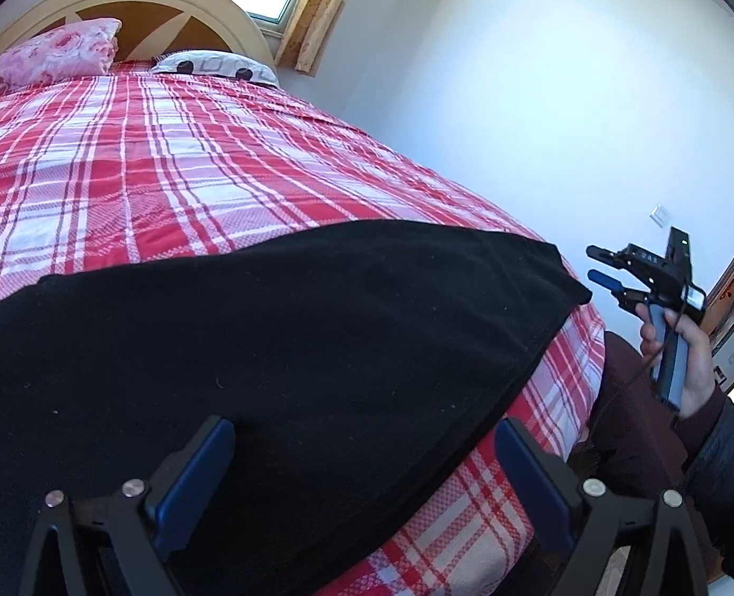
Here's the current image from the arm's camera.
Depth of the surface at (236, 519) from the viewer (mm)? The camera is separated from the surface at (236, 519) by 84 mm.
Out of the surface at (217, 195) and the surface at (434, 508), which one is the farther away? Between the surface at (217, 195) and the surface at (434, 508), the object deeper in the scene is the surface at (217, 195).
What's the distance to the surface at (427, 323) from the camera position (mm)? The camera is separated from the surface at (427, 323) by 191 mm.
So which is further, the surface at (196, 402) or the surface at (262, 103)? Out of the surface at (196, 402) and the surface at (262, 103), the one further from the camera is the surface at (262, 103).
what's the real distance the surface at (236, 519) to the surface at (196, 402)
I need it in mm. The straight-line distance between the surface at (236, 519) and the surface at (196, 402) is 47 mm.
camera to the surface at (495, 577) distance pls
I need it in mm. The surface at (495, 577) has a depth from the camera of 111 mm.
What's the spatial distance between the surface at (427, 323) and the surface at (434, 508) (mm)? A string stretched from the surface at (427, 323) to the surface at (434, 508) would measure 104 mm.
